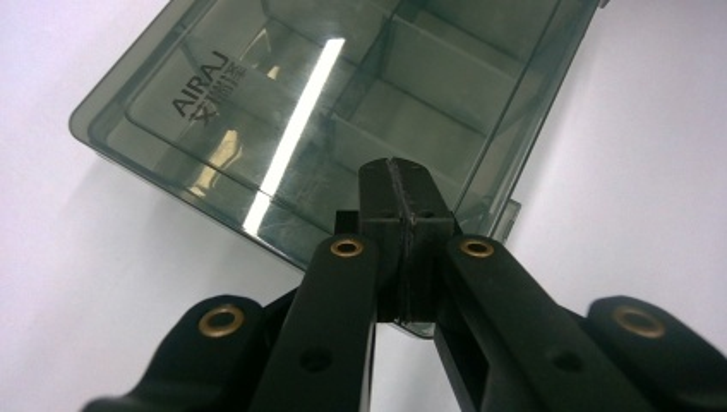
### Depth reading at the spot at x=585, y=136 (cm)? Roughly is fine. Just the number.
19

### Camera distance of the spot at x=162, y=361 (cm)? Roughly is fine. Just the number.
5

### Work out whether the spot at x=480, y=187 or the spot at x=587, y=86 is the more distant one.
spot at x=587, y=86

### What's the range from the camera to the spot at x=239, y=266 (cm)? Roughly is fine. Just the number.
16

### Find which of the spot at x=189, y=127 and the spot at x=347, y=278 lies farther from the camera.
spot at x=189, y=127

